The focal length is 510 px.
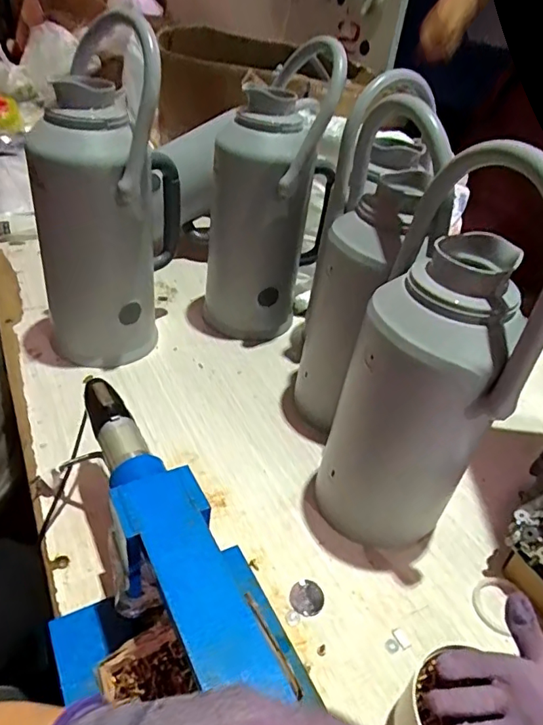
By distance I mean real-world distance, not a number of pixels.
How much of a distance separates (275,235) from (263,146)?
124mm

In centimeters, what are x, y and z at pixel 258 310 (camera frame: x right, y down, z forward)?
(-2.1, -8.6, 84.9)

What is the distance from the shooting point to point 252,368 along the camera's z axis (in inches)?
32.77

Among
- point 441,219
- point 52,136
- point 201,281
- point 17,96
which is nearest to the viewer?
point 441,219

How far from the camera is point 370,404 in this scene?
0.519m

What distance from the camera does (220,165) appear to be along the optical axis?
77.4 centimetres

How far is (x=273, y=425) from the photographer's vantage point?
0.746 m

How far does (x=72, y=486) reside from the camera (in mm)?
606

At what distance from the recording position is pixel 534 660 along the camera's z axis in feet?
1.452

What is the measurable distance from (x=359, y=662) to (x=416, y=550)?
0.517 feet

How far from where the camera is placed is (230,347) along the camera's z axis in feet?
2.855

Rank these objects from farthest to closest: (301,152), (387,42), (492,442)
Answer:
1. (387,42)
2. (492,442)
3. (301,152)

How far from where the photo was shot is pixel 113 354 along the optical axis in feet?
2.602

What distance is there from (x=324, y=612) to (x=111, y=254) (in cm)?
53.6

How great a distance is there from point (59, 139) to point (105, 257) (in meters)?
0.173

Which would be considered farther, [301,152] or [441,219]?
[301,152]

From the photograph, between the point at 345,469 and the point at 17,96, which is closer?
the point at 345,469

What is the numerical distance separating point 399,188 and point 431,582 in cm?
45.6

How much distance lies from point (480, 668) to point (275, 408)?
1.407 ft

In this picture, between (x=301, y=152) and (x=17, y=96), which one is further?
(x=17, y=96)

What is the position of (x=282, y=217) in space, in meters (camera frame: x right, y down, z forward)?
(0.016, -0.214, 0.743)

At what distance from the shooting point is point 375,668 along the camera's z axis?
1.617 ft

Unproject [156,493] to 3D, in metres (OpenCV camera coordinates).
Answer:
(-0.095, 0.108, 0.417)
